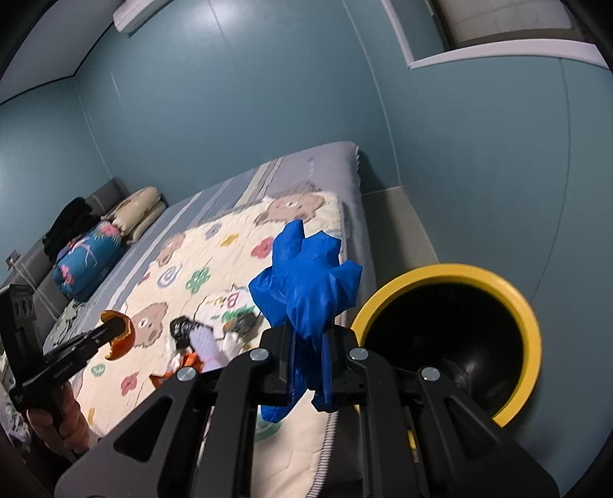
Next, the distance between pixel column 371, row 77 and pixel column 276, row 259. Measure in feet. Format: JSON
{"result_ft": 5.4}
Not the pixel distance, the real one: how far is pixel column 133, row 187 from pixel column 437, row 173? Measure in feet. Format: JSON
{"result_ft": 8.6}
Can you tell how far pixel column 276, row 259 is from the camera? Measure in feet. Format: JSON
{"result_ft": 0.5}
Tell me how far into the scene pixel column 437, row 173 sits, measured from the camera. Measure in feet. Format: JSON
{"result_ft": 2.5}
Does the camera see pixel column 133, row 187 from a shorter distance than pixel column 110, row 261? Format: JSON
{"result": false}
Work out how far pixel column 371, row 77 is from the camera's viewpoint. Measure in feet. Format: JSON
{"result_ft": 4.0}
